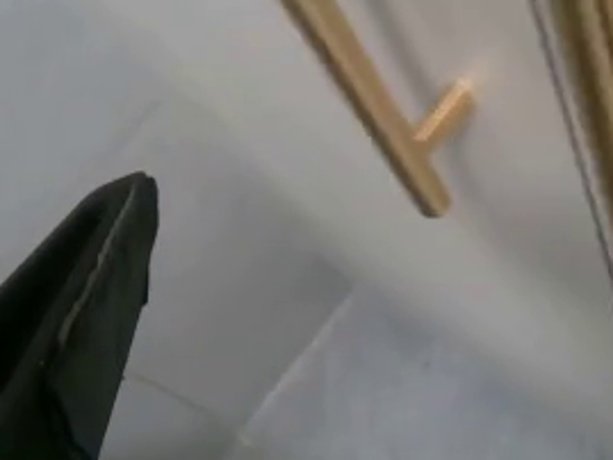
Quick one: point (99, 101) or point (311, 408), which is farther out from the camera?
Answer: point (311, 408)
Point (238, 324): more than 50 centimetres from the lens or not? Return a boolean.
Answer: true
Checking: how far is point (238, 324) from point (311, 408) in centimetres? Roughly is fine.
Answer: 18 centimetres
Would you say point (372, 310) is behind point (279, 231), depth-wise, from the camera's view? Return a boolean.
Answer: true
Can you tell me whether point (160, 449) or point (103, 35) is closer to the camera?
Answer: point (103, 35)
Point (103, 35) is how far from point (279, 231) in centimetres? Roughly is fine.
Answer: 27 centimetres
